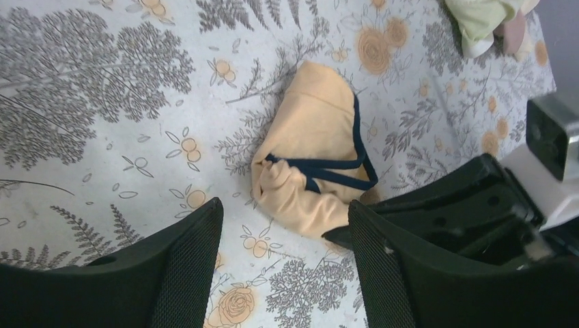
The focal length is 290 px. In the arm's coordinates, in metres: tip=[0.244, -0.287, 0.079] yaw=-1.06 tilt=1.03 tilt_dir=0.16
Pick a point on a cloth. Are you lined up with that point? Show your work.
Cloth: pixel (312, 139)
Spot straight below the gripper: (237, 198)
Offset right in the image ≈ 0.054 m
Offset up in the image ≈ 0.044 m
Image right, in the arm's axes = (cos(yaw), sin(yaw)) = (cos(-1.06), sin(-1.06)) = (0.489, -0.872)
Image up, in the arm's axes = (-sin(yaw), cos(yaw)) = (0.872, 0.489)
Move = offset right * image right + offset up * image up = 0.054 * (0.489, -0.872) + 0.044 * (0.872, 0.489) = (0.065, -0.026) m
Goal = tip + move = (0.244, -0.287) + (0.065, -0.026) = (0.309, -0.313) m
Distance to move = sqrt(0.065^2 + (-0.026)^2) = 0.070 m
Lined up (within 0.02 m)? 0.070 >= 0.02, so no
